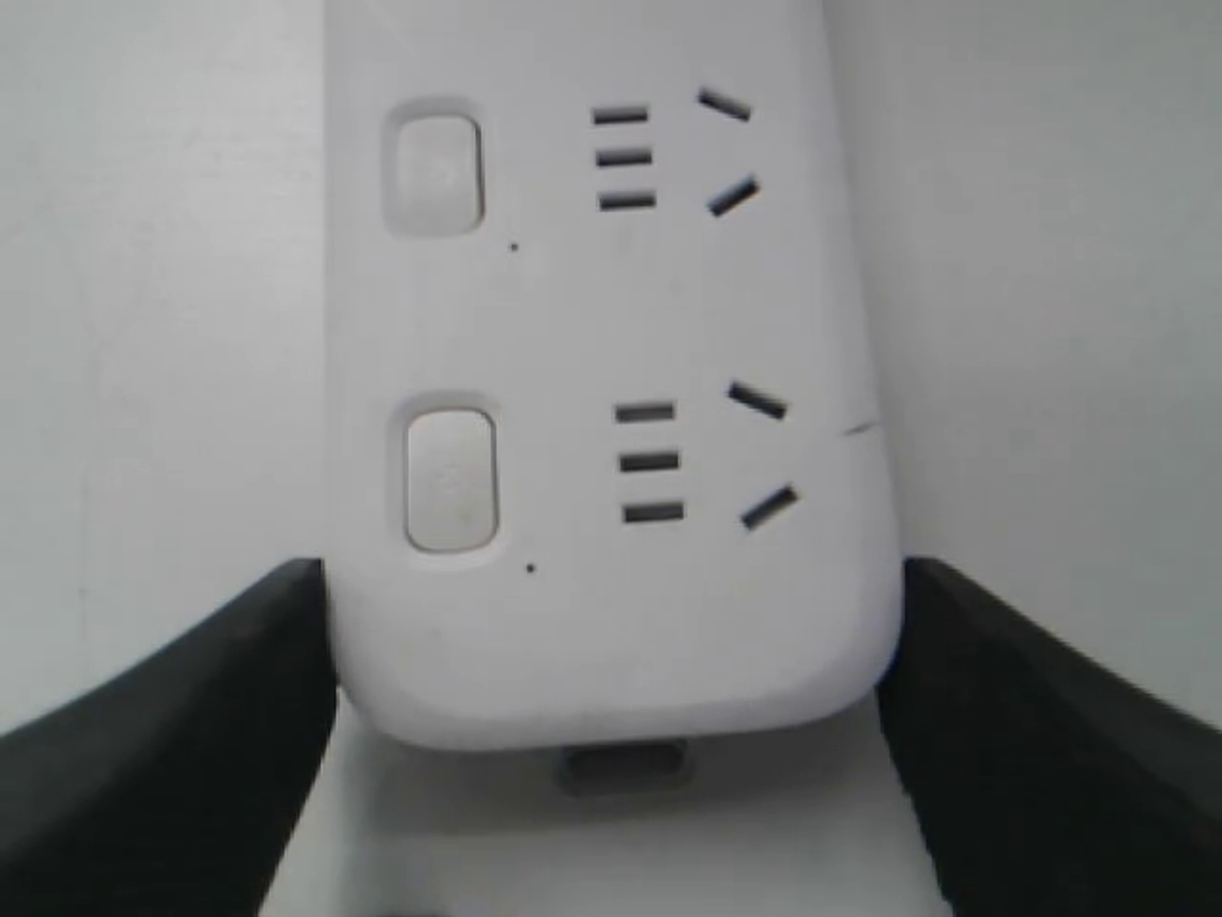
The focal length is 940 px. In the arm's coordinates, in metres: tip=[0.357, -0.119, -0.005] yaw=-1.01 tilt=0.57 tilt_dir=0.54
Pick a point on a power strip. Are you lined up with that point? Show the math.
Power strip: at (613, 526)
Spot straight below the gripper: (620, 666)
Gap right in the picture ≈ -0.002 m
Gap up in the picture ≈ 0.016 m
Picture right, in the arm's axes = (cos(yaw), sin(yaw)) = (cos(-1.01), sin(-1.01)) = (0.532, -0.847)
Picture up, in the arm's axes = (-sin(yaw), cos(yaw)) = (0.847, 0.532)
Move = gap right × picture right + gap up × picture up = -0.002 × (0.532, -0.847) + 0.016 × (0.847, 0.532) = (0.012, 0.010) m
New position = tip + move = (0.357, -0.119) + (0.012, 0.010) = (0.369, -0.109) m
Length of the move = √(0.012² + 0.010²) = 0.016 m
Lined up (within 0.02 m)? 0.016 < 0.02, so yes
